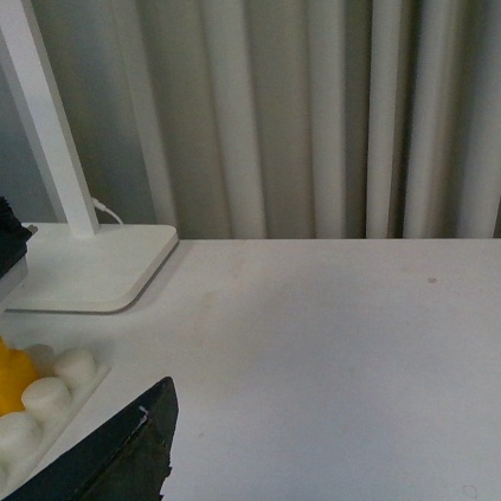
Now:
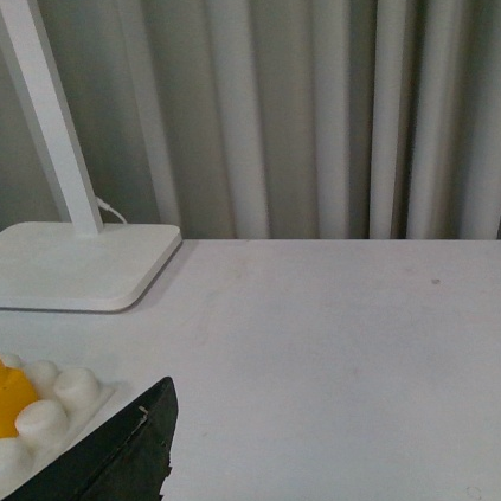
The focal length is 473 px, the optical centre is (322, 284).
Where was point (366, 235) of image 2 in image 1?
[363, 234]
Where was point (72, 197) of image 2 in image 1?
[68, 198]
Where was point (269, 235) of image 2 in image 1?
[266, 234]
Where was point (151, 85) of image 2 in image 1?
[146, 86]
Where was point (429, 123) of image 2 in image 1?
[425, 122]
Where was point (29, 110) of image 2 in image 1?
[24, 111]
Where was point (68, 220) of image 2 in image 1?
[64, 221]
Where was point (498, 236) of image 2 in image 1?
[494, 234]
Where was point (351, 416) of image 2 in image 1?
[348, 415]
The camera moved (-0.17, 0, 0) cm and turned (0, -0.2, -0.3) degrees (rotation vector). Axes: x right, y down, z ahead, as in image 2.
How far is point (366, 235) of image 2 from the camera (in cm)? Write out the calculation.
Same point in image 1: (363, 234)
Lens distortion: small
Without the rotation = (363, 234) rotated by (0, 0.2, 0.3) degrees = (365, 234)
Parallax in x = 365 - 366 = -1 px, too small to triangulate
Depth ≈ 60.9 cm
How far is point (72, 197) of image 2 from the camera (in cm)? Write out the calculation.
Same point in image 1: (68, 198)
Lens distortion: small
Without the rotation = (68, 198) rotated by (0, 0.2, 0.3) degrees = (71, 197)
Parallax in x = 71 - 72 = -1 px, too small to triangulate
Depth ≈ 51.1 cm
